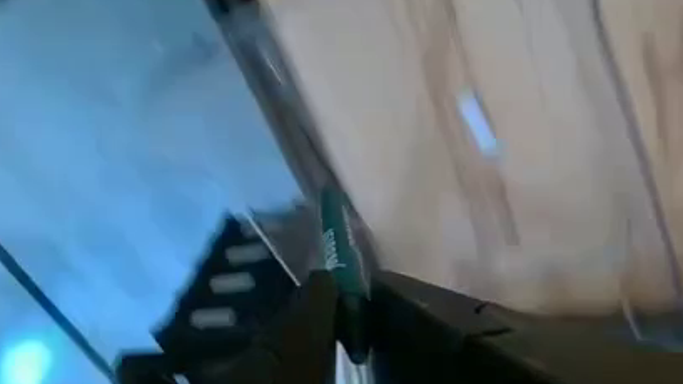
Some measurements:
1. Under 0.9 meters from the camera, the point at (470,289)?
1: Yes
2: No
1
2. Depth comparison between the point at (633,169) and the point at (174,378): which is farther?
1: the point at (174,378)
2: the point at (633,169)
1
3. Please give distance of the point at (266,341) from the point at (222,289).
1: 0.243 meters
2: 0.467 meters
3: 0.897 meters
2
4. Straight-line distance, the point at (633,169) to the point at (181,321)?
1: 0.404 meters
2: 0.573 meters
1
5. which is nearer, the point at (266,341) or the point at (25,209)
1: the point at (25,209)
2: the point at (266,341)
2
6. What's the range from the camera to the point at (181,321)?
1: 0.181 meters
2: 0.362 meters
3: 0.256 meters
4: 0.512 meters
4
